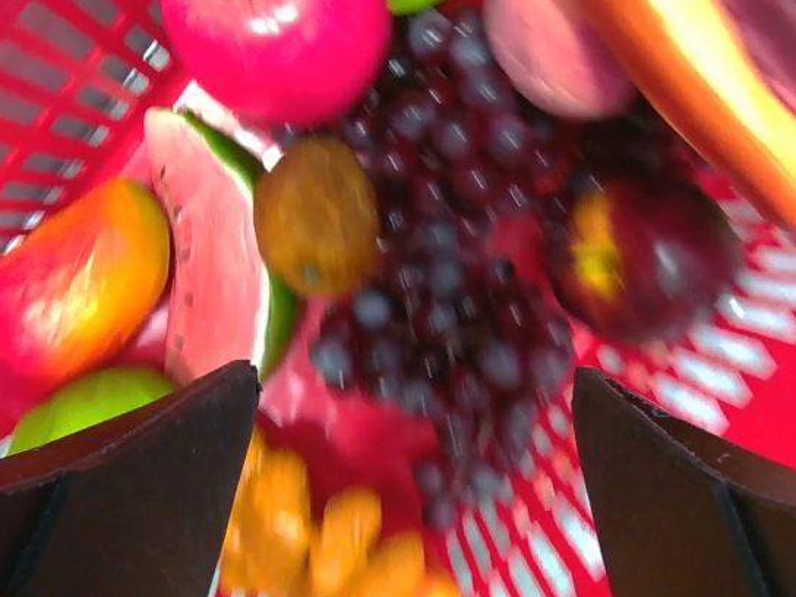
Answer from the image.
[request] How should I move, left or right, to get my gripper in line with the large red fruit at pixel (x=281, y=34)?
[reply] left
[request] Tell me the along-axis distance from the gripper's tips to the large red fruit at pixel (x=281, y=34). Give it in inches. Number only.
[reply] 4
